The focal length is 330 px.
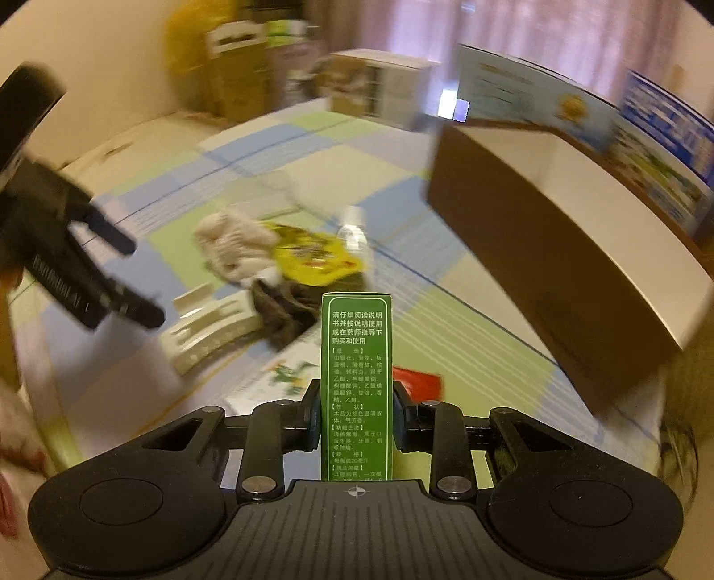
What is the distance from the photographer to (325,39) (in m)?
1.388

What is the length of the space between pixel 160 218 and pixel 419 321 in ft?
1.105

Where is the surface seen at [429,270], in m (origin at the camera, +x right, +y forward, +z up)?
(0.074, 0.337, 0.039)

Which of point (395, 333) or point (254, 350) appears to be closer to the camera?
point (254, 350)

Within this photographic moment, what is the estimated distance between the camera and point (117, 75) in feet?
3.197

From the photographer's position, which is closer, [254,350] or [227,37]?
[254,350]

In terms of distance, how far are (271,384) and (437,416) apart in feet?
0.494

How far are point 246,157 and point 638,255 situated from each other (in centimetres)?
60.6

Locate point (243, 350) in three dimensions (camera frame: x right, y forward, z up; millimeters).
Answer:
(-92, 259, -34)

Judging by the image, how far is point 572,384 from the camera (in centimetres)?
26.4

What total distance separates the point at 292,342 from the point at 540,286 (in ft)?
0.737

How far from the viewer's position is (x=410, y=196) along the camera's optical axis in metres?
0.424

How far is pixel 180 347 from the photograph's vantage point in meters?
0.227

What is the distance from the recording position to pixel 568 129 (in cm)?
39.2

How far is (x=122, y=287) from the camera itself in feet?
0.516

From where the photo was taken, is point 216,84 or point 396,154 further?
point 216,84

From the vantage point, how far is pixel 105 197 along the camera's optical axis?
1.287ft

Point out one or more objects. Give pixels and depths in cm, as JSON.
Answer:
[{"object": "large brown cardboard box", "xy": [557, 250], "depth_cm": 24.6}, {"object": "green medicine box", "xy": [355, 379], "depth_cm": 12.4}]
